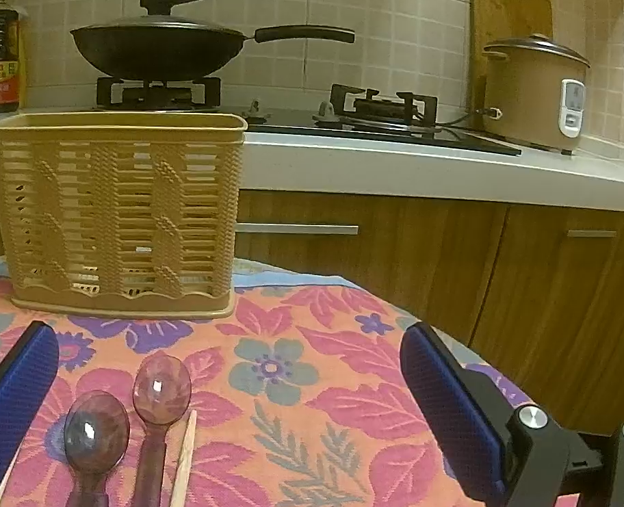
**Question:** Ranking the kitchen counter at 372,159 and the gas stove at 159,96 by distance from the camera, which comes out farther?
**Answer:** gas stove

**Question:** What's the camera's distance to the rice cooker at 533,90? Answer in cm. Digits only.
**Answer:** 77.4

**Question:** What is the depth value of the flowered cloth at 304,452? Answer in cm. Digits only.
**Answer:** 21.1

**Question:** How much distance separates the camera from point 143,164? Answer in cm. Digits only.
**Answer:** 25.1

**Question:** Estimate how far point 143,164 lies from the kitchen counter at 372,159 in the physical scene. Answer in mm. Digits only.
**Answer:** 271

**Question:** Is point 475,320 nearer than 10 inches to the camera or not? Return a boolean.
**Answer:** False

